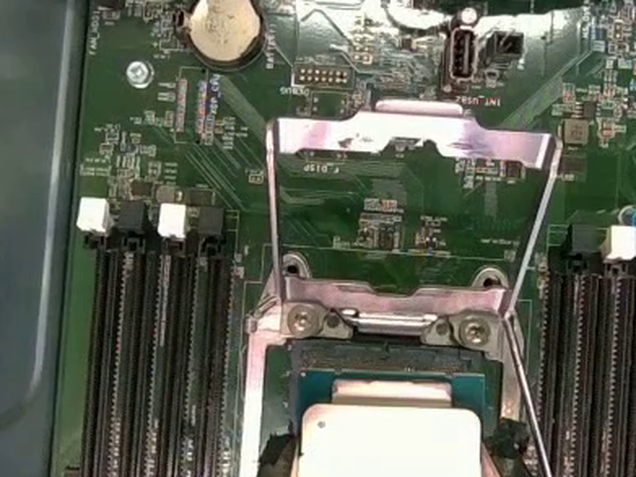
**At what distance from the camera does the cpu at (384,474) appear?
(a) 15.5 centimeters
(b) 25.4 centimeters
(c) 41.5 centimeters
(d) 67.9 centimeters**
a

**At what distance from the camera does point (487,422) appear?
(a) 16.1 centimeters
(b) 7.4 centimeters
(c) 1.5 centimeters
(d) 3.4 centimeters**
a

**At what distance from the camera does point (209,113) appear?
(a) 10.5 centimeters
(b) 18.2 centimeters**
b

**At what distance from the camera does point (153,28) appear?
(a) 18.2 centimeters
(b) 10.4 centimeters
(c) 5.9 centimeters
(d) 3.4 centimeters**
a

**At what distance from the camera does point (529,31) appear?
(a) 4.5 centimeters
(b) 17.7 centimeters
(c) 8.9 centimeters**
b

